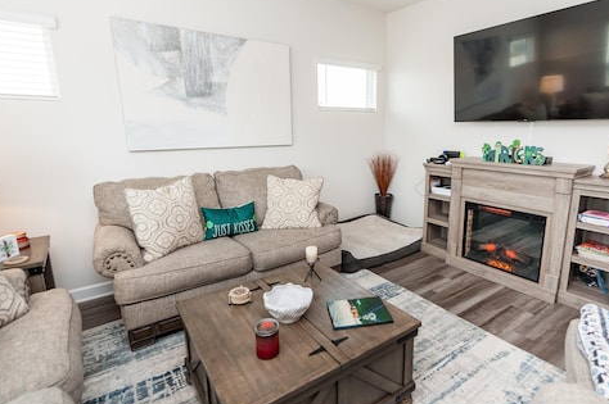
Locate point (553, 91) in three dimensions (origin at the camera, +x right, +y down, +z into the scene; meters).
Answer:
(1.93, -0.86, 2.30)

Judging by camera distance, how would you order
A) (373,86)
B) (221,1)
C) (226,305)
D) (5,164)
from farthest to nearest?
1. (373,86)
2. (221,1)
3. (5,164)
4. (226,305)

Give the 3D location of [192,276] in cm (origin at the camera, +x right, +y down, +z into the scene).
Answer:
(-69, 47, 218)

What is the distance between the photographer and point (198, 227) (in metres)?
2.55

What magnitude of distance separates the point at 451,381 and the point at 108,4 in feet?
11.1

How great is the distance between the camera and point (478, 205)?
2758 mm

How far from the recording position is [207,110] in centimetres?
299

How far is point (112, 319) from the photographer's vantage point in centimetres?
247

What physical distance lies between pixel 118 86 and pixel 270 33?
141 centimetres

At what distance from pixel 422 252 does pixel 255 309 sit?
7.40 ft

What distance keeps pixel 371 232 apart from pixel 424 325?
5.24 feet

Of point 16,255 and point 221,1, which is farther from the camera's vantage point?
point 221,1

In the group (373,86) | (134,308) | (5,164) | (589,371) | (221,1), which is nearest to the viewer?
(589,371)

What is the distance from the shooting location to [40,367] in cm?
131

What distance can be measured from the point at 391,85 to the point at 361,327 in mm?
3330

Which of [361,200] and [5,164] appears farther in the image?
[361,200]

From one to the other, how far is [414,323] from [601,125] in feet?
7.18

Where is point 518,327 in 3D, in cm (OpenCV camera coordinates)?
(142, 83, 204)

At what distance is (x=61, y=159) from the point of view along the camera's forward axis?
2.59m

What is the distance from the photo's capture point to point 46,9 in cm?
239

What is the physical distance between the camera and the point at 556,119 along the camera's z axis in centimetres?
235

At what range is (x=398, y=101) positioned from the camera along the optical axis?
388 cm

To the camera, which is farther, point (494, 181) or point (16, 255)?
point (494, 181)
